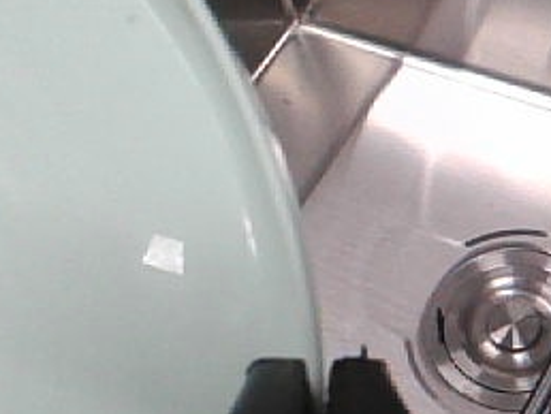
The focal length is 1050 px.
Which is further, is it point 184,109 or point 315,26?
point 315,26

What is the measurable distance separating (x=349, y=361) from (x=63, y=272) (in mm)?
62

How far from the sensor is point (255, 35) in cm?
79.2

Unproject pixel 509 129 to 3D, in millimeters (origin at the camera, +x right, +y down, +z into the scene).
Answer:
(156, -52, 700)

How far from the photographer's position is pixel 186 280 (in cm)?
15.7

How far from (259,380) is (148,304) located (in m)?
0.051

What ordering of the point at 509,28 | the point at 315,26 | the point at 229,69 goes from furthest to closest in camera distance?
the point at 315,26
the point at 509,28
the point at 229,69

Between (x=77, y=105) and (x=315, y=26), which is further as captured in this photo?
(x=315, y=26)

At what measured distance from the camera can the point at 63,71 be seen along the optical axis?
16.5 cm

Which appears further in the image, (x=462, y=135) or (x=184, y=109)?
(x=462, y=135)

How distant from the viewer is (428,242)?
67.8 cm

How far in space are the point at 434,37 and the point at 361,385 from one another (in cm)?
63.6

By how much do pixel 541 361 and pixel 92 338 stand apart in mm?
493

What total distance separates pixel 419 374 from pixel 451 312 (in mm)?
43

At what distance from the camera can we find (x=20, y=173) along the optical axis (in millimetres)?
167

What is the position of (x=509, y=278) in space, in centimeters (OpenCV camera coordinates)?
(14.2, 4.3, 64.4)

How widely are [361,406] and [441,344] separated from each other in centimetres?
55.0

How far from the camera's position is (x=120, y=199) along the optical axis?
0.528ft

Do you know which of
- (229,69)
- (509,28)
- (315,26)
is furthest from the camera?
(315,26)

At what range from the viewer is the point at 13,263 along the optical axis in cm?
16.6

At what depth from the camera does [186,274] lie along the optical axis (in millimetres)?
157

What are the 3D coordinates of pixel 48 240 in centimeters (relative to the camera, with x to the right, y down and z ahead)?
(-3.4, 0.5, 16.5)

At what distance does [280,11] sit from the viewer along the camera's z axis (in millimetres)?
802
